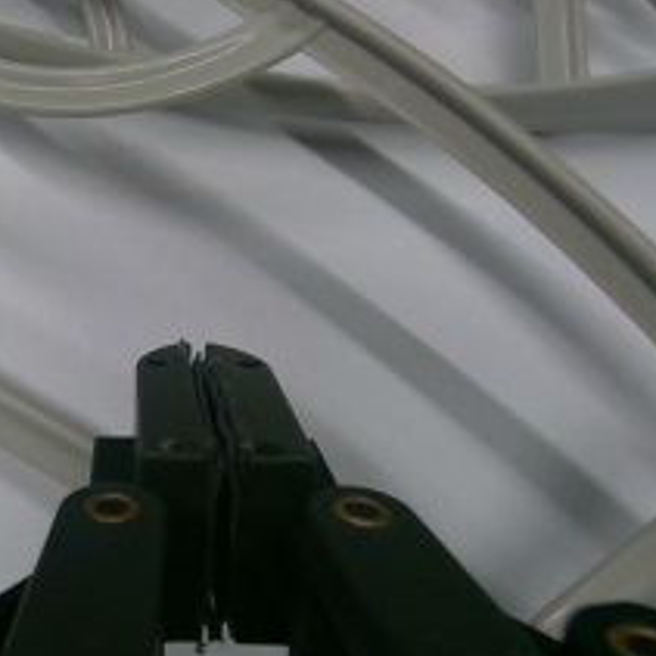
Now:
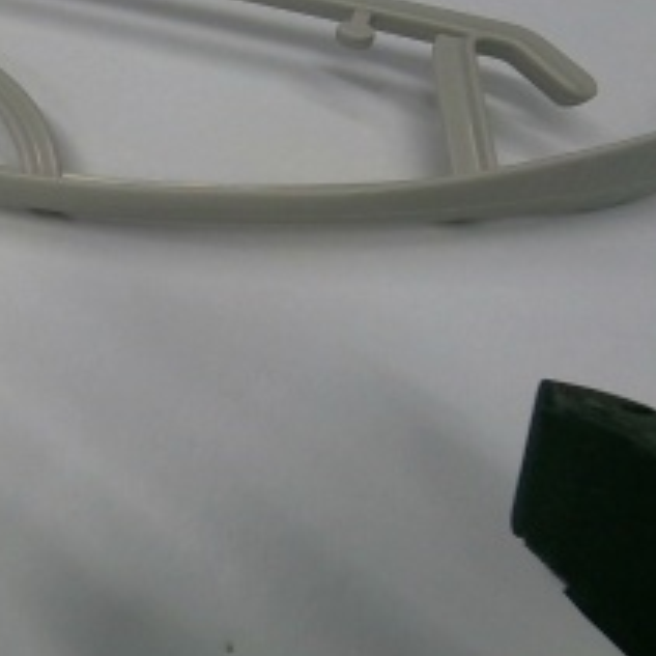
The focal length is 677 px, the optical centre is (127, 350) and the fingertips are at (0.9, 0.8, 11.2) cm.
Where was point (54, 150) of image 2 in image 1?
[123, 25]
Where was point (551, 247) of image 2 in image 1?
[628, 167]
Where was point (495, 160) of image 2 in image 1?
[587, 69]
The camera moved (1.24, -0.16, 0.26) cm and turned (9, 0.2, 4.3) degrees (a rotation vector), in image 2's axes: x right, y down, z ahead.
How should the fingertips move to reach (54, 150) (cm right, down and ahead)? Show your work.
Match in image 1: (123, 25)
Lens distortion: small
With the camera's turn undone = (123, 25) rotated by (-9, -0.2, -4.3) degrees = (102, 149)
Parallax in x = 102 − 54 = 48 px
Pixels from centre = 102 − 127 = -25 px
Depth = (focal length × move right − pixels from centre × move ahead) ÷ parallax = (677 × 1.24 − (-25) × 0.26) ÷ 48 = (839.48 − (-6.5)) ÷ 48 = 845.98 ÷ 48 = 17.6 cm
Right of the camera = (x − centre x) × depth ÷ focal length = (54 − 127) × 17.6 ÷ 677 = -1.9 cm
Down from the camera = (y − centre y) × depth ÷ focal length = (150 − 350) × 17.6 ÷ 677 = -5.2 cm
Offset = (right, down, depth) − fingertips = (-1.9, -5.2, 17.6) − (0.9, 0.8, 11.2) = (-2.8, -6.0, 6.4) cm
Between the fingers? no
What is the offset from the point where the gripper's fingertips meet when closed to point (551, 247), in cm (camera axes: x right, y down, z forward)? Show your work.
Match in image 1: (628, 167)
Lens distortion: small
With the camera's turn undone = (628, 167) rotated by (-9, -0.2, -4.3) degrees = (597, 242)
Parallax in x = 597 − 551 = 46 px
Pixels from centre = 597 − 127 = 470 px
Depth = (focal length × move right − pixels from centre × move ahead) ÷ parallax = (677 × 1.24 − 470 × 0.26) ÷ 46 = (839.48 − 122.2) ÷ 46 = 717.28 ÷ 46 = 15.6 cm
Right of the camera = (x − centre x) × depth ÷ focal length = (551 − 127) × 15.6 ÷ 677 = 9.8 cm
Down from the camera = (y − centre y) × depth ÷ focal length = (247 − 350) × 15.6 ÷ 677 = -2.4 cm
Offset = (right, down, depth) − fingertips = (9.8, -2.4, 15.6) − (0.9, 0.8, 11.2) = (8.9, -3.2, 4.4) cm
Between the fingers? no
